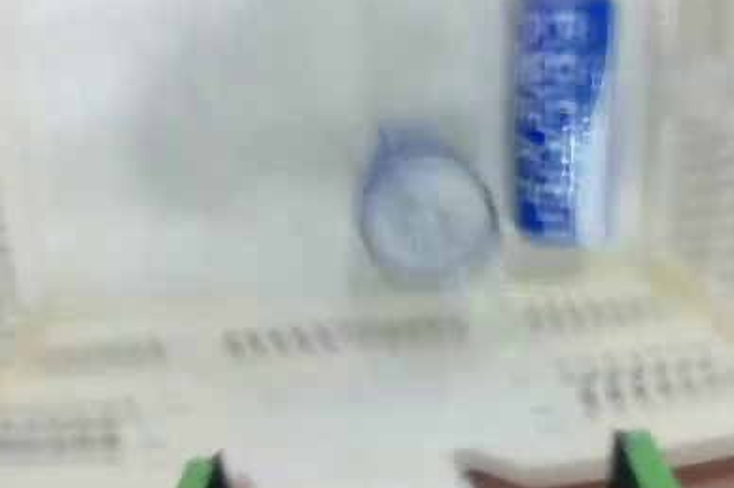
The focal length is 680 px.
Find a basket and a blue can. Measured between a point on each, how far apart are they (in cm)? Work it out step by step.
Basket: at (95, 59), depth ≈ 33.7 cm
Blue can: at (564, 25), depth ≈ 30.7 cm
Offset in the image plane ≈ 24.4 cm
Depth offset = 33.7 − 30.7 = 3.0 cm
Straight-line distance = √(offset in the image plane² + depth offset²) = √(24.4² + 3.0²) = 24.6 cm
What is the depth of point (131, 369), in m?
0.318
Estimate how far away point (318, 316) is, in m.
0.369
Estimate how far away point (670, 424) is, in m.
0.236
